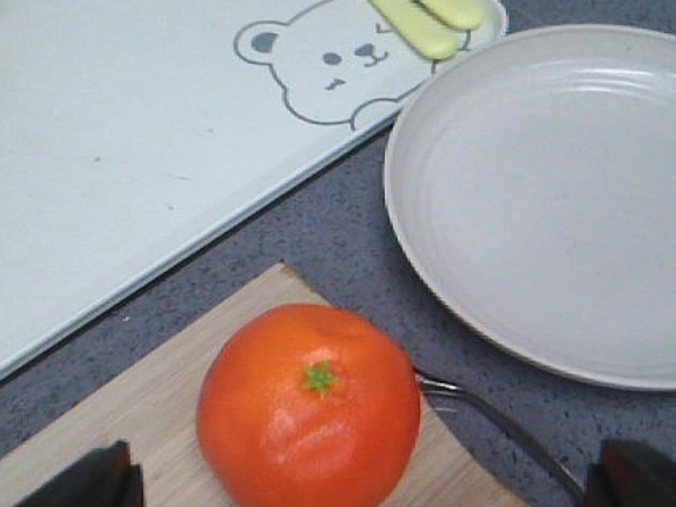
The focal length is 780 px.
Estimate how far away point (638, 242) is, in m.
0.337
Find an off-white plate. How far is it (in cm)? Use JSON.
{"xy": [611, 196], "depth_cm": 35.1}
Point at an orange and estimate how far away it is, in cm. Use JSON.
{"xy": [307, 409], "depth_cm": 23.0}
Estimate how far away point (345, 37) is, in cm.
41.3
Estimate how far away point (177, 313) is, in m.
0.324
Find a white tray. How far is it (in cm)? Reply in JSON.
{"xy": [99, 116], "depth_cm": 38.2}
